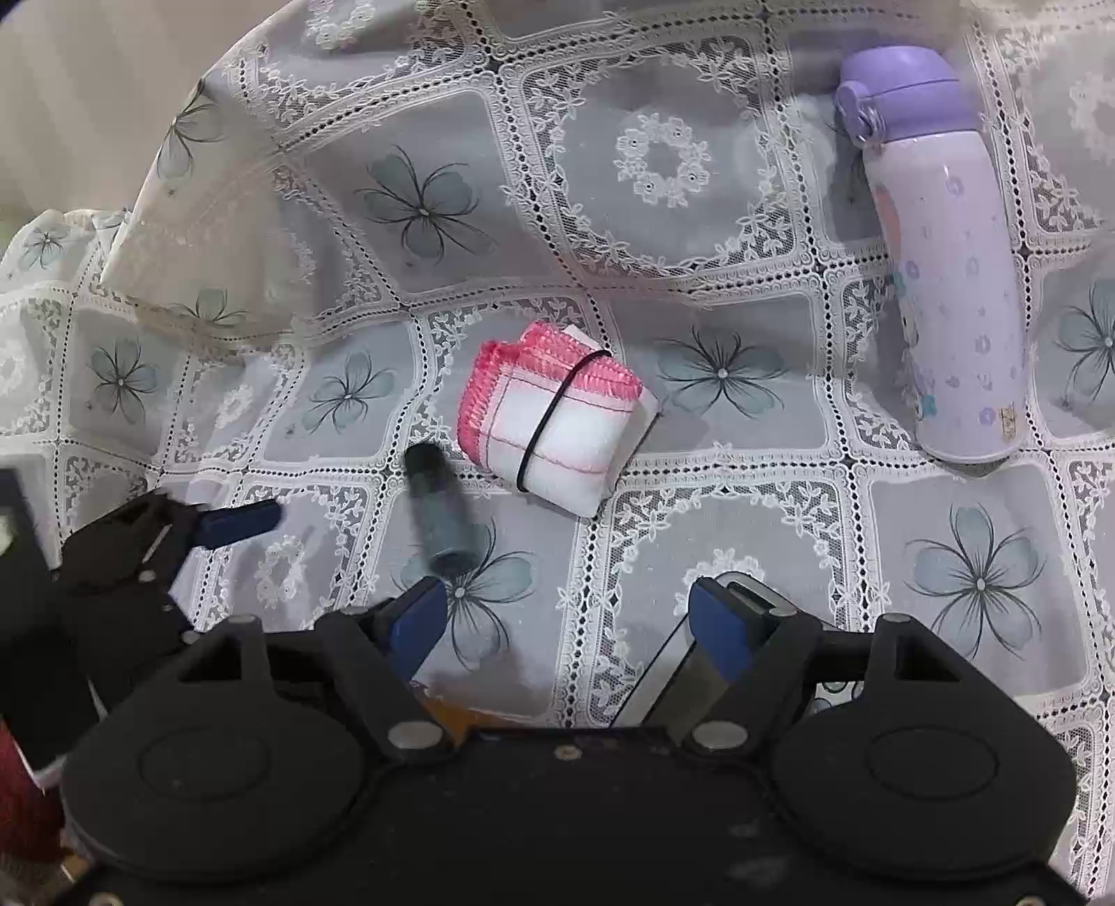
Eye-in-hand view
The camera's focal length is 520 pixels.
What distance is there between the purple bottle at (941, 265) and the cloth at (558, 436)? 0.185 metres
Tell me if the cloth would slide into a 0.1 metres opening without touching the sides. yes
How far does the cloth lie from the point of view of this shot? 0.228 metres
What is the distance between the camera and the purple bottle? 0.165 metres
